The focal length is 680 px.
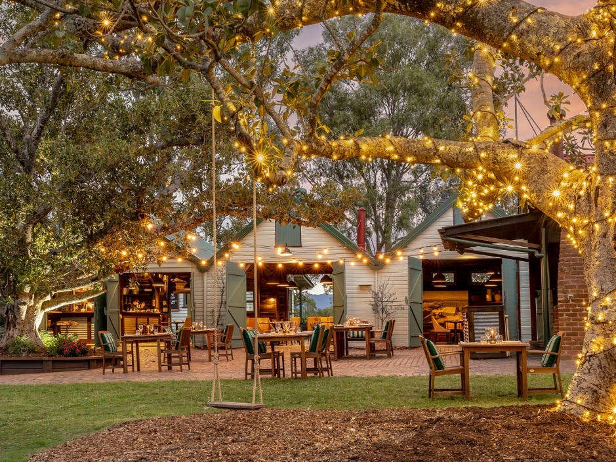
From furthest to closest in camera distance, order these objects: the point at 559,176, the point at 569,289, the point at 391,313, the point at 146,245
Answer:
1. the point at 391,313
2. the point at 146,245
3. the point at 569,289
4. the point at 559,176

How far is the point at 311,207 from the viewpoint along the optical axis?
16726 mm

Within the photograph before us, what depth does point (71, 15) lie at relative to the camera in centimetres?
625

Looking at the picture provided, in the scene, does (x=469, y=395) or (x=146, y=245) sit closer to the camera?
(x=469, y=395)

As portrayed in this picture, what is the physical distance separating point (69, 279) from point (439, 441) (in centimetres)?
1230

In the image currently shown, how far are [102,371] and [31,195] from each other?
4.07m

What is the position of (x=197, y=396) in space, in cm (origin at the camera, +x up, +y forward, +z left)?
(-243, 987, 163)

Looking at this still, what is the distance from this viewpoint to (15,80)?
16231 millimetres

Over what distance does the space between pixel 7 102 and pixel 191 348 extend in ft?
29.9

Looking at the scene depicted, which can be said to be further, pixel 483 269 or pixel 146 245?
pixel 483 269

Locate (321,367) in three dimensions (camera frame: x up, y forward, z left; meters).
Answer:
(-2.61, 12.75, -0.26)

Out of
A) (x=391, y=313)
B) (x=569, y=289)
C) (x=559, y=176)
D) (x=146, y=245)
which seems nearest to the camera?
(x=559, y=176)

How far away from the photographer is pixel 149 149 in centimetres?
1514

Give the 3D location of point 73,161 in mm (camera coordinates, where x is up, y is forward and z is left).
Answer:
(1426, 14466, 4915)

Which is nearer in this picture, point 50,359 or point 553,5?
point 553,5

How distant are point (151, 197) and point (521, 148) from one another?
10.4 m

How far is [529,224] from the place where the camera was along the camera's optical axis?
15.2m

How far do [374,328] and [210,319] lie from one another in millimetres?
5207

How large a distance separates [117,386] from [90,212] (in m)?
4.81

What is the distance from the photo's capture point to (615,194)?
18.5 feet

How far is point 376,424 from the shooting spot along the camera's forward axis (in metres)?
6.36

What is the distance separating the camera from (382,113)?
2737cm

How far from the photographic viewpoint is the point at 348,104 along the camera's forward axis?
1078 inches
